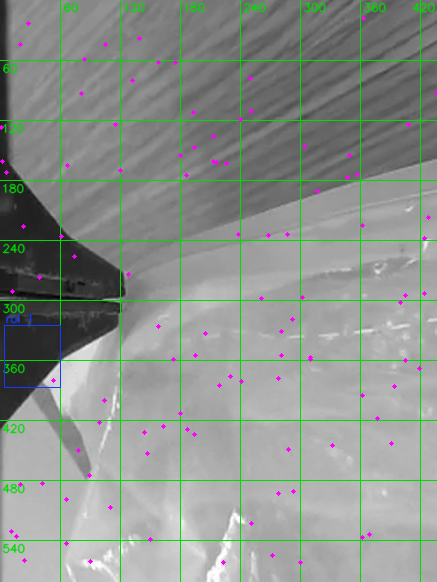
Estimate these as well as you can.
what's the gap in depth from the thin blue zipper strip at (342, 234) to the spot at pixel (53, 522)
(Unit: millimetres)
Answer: approx. 129 mm
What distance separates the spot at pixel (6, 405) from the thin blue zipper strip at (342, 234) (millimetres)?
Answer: approx. 89 mm
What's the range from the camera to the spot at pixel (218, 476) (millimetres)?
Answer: approx. 194 mm
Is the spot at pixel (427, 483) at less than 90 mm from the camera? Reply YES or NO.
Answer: NO
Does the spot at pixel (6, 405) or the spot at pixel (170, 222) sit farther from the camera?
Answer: the spot at pixel (170, 222)
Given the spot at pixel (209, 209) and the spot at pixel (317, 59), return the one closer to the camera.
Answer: the spot at pixel (317, 59)
